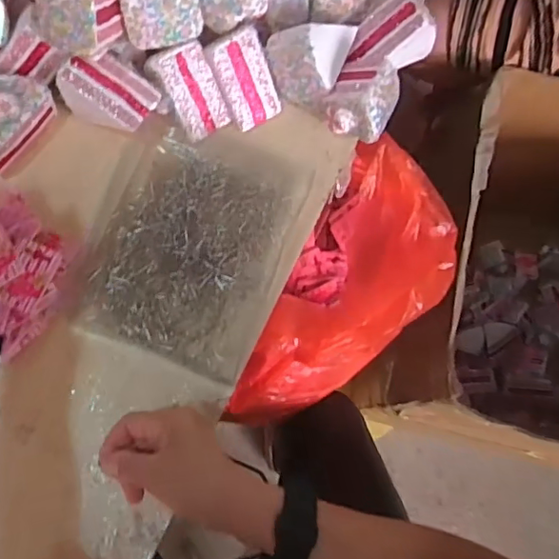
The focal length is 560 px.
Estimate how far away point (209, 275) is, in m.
0.52
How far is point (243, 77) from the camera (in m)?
0.55
